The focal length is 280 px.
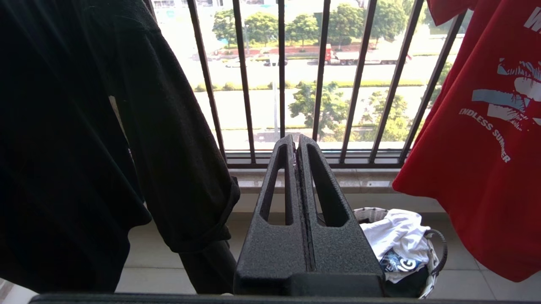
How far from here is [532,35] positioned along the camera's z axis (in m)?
0.35

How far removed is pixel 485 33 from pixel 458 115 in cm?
12.5

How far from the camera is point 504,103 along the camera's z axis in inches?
15.98

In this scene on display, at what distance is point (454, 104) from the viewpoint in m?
0.44

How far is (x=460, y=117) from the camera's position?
1.476 feet

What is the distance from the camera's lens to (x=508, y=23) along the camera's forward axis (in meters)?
0.36

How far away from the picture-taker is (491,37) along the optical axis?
1.249 ft

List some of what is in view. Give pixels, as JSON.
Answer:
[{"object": "white garment", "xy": [397, 236]}, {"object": "laundry basket", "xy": [439, 253]}]

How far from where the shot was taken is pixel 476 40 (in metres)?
0.40

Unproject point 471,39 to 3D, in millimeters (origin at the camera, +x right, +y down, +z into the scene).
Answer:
(301, -176, 404)

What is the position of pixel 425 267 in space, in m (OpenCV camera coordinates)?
(0.476, 0.341, 0.828)

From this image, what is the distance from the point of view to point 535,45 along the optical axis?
356 mm
